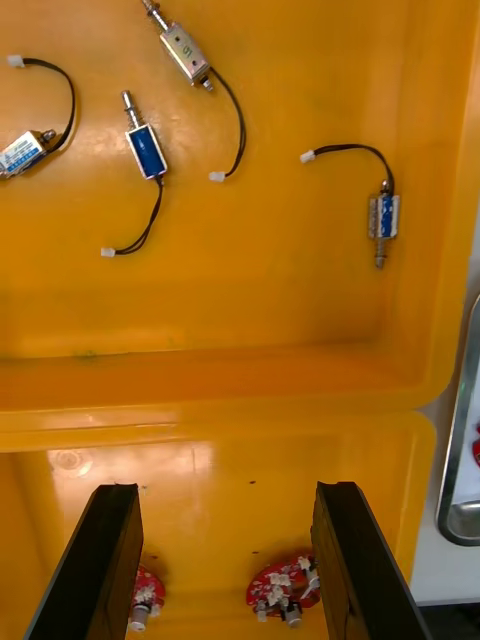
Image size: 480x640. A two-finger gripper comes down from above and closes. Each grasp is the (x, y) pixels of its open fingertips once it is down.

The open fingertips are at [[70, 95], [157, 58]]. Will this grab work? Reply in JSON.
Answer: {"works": false, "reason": "misses"}

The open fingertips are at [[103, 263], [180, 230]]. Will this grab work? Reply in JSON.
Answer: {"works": false, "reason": "misses"}

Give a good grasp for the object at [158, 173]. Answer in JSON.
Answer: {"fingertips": [[118, 154], [173, 132]]}

